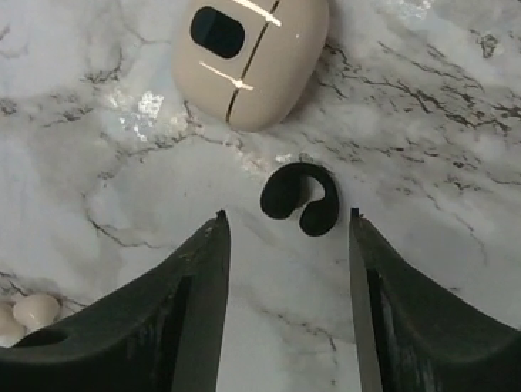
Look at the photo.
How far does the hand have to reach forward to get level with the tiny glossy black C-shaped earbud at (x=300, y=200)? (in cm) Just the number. 3.4
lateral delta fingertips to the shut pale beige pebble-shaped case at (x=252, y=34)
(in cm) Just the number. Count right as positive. -1.1
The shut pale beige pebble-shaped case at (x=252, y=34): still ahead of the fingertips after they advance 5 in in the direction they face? No
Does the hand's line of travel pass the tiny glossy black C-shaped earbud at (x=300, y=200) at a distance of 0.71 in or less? No
